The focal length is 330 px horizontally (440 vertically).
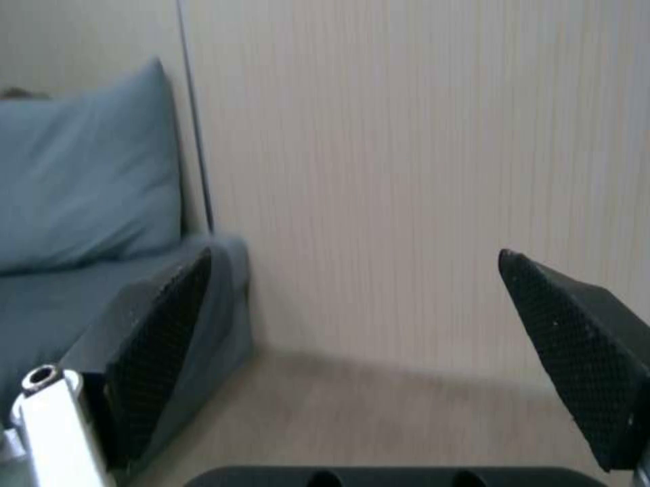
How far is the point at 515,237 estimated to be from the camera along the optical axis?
2.408ft

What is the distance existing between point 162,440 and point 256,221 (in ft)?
1.605

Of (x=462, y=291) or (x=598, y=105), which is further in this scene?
(x=462, y=291)

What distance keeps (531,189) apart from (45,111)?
1292 mm

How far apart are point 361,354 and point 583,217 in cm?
58.9

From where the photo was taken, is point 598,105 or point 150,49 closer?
point 598,105

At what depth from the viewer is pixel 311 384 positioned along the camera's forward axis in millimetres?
921

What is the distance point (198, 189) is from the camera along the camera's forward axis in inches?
41.66

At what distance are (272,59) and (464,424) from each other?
31.69 inches

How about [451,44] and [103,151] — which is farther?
[103,151]

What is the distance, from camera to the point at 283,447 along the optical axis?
74.6 cm

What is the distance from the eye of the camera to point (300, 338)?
3.438ft

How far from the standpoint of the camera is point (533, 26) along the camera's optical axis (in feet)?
2.063

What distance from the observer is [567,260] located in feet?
2.315

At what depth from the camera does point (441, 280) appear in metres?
0.826

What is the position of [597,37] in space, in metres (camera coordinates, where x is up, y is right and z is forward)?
(0.278, 0.492, 0.596)

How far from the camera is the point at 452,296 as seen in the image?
82.7 cm

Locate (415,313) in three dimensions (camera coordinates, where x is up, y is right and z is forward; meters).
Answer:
(-0.140, 0.239, 0.876)

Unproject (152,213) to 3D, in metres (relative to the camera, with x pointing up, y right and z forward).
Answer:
(0.062, -0.481, 0.931)

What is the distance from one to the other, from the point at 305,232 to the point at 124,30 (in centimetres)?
73.6

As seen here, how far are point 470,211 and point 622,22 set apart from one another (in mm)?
349
